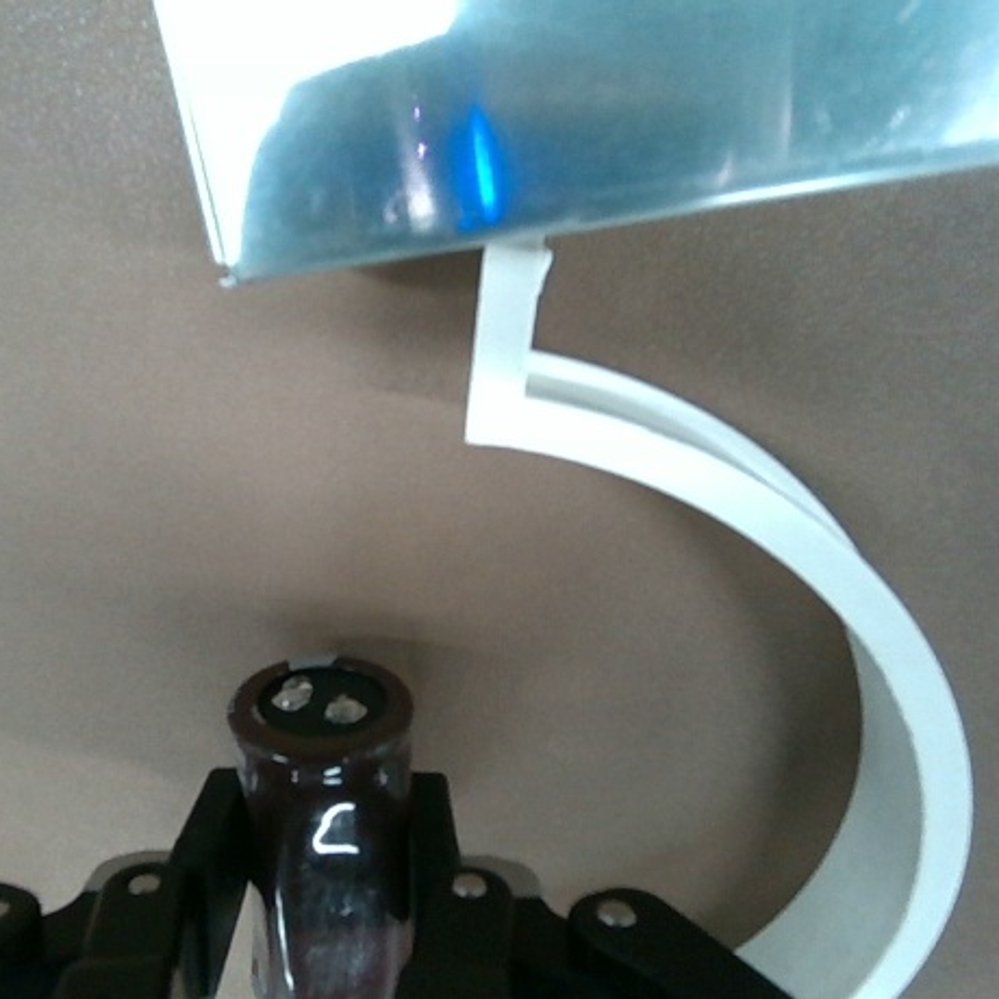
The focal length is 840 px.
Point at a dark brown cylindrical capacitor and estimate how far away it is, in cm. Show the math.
Position in the image: (320, 728)
Edges: (257, 849), (405, 849)
Apparent size = 405 − 257 = 148 px
Actual size ≈ 2.4 cm
Depth = focal length × actual size / apparent size = 840 × 2.4 / 148 = 13.6 cm
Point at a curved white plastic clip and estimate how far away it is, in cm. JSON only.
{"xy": [856, 934], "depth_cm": 14.8}
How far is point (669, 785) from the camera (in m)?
0.16
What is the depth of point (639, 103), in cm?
8.1
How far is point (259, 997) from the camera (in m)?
0.15
